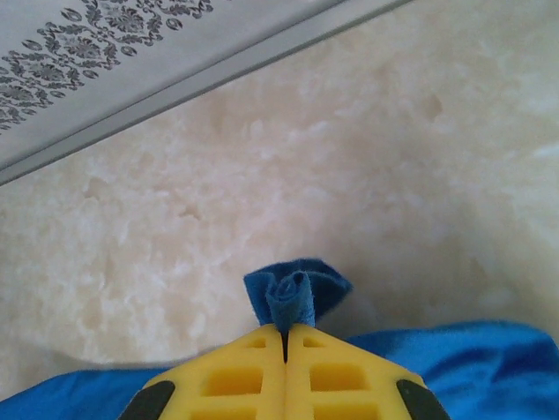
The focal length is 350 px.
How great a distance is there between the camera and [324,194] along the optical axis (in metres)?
0.270

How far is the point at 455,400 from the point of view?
193 mm

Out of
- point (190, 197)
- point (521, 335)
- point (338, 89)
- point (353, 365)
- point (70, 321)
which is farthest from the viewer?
point (70, 321)

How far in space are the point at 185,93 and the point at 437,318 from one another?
30.6cm

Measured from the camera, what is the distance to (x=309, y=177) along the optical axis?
27.7 cm

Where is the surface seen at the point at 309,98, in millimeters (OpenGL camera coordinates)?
(25, 91, -284)

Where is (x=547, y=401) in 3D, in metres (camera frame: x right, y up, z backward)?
(0.139, -0.100, -0.177)

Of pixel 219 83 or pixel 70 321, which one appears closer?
pixel 219 83

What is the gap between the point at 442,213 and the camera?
0.228 metres

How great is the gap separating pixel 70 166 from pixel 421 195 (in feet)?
1.365

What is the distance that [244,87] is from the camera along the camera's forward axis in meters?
0.316

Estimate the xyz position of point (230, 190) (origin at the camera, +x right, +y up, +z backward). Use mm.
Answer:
(-44, 18, -312)

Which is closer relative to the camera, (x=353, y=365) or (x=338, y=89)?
(x=353, y=365)

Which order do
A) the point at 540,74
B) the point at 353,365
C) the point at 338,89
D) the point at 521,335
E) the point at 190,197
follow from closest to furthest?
1. the point at 353,365
2. the point at 521,335
3. the point at 540,74
4. the point at 338,89
5. the point at 190,197

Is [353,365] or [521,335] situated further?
[521,335]

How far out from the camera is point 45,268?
44.1 centimetres

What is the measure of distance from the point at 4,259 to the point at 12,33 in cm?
33.6

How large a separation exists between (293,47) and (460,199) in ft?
0.611

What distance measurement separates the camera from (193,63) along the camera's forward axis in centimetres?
35.3

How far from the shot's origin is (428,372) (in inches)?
7.77

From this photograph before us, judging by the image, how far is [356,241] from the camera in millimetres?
254

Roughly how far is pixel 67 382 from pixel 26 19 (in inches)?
14.18
